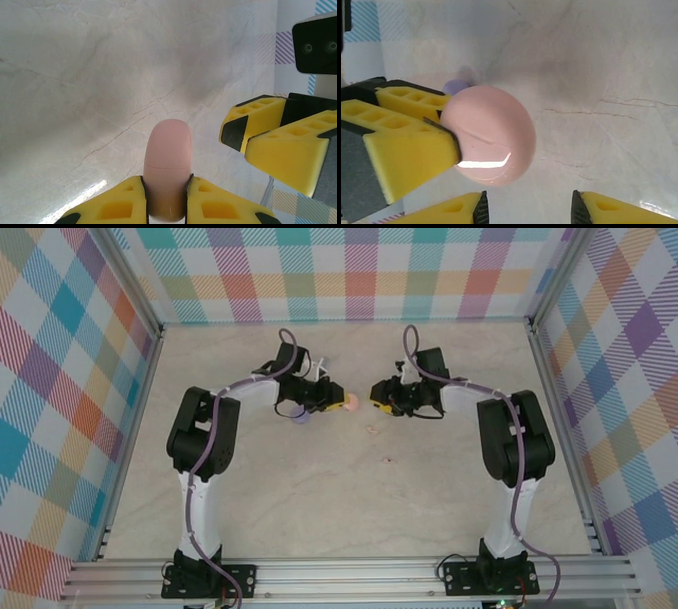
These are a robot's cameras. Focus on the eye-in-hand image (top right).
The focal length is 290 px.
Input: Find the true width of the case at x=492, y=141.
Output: Around 3.5 centimeters.
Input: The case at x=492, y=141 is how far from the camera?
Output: Around 12.8 centimeters.
